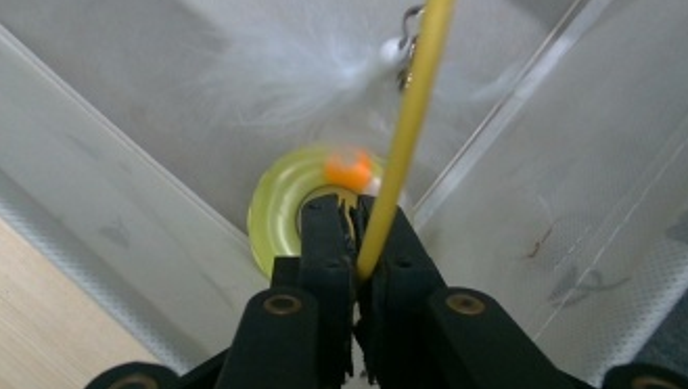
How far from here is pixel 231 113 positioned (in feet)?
0.924

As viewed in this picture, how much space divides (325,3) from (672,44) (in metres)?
0.183

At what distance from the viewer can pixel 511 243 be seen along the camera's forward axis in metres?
0.174

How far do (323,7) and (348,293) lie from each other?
0.242 m

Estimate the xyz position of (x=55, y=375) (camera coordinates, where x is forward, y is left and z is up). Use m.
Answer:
(0.278, 0.189, -0.118)

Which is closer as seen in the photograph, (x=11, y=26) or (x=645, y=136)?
(x=645, y=136)

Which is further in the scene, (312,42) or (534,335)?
(312,42)

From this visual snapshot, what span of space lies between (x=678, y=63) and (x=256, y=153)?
0.681 ft

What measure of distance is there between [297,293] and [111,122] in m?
0.252

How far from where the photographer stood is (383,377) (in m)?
0.081

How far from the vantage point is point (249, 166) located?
284 millimetres

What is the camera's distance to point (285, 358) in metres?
0.061

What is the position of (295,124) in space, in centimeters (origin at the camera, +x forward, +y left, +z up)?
(28.5, 3.1, 4.4)

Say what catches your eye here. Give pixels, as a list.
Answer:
- thin yellow rod (410, 124)

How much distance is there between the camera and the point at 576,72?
0.247m

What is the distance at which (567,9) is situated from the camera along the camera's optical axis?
0.961 feet

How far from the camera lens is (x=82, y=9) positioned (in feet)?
0.900

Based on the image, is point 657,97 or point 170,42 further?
point 170,42
